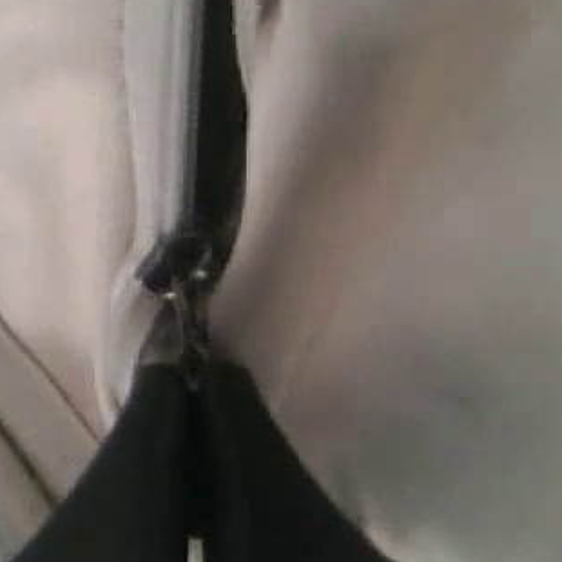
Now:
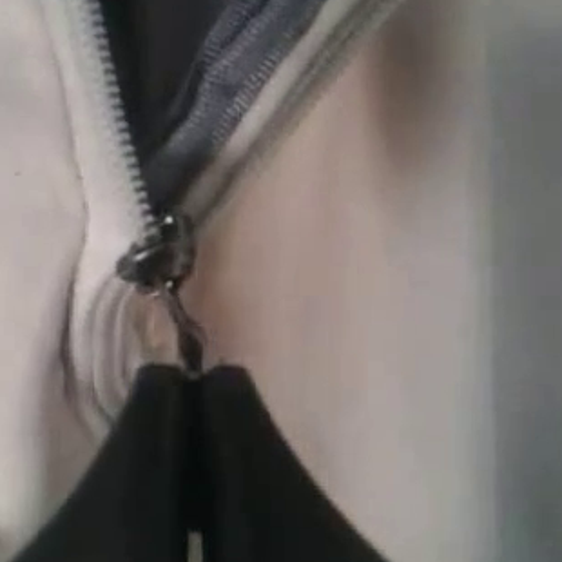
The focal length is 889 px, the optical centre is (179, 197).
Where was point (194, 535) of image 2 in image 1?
on the gripper
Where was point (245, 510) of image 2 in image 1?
on the gripper
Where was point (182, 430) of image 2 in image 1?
on the gripper
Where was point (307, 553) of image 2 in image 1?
on the gripper
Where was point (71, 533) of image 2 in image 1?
on the gripper
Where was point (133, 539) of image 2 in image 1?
on the gripper
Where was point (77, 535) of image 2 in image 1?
on the gripper
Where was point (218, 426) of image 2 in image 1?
on the gripper
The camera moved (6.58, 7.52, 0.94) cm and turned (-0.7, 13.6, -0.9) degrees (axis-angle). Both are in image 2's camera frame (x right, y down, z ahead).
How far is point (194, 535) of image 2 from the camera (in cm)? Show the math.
Same point in image 1: it moves with the camera, so can't triangulate
Depth ~ 10.6 cm
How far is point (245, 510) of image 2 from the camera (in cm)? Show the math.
Same point in image 1: it moves with the camera, so can't triangulate
Depth ~ 8.2 cm
